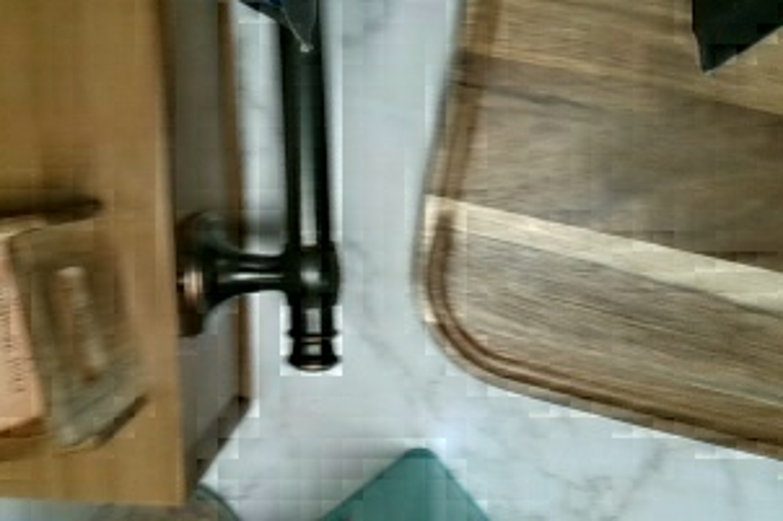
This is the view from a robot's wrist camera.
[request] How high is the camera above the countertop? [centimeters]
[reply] 41.3 cm
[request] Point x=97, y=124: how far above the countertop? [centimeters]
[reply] 12.7 cm
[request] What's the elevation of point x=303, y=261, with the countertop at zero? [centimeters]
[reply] 8.4 cm
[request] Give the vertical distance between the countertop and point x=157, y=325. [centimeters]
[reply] 12.5 cm
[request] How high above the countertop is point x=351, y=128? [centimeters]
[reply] 0.0 cm
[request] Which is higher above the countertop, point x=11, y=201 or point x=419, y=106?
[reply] point x=11, y=201
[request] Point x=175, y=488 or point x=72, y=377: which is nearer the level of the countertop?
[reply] point x=175, y=488
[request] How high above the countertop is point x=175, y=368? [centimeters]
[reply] 12.4 cm
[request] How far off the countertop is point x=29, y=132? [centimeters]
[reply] 12.7 cm
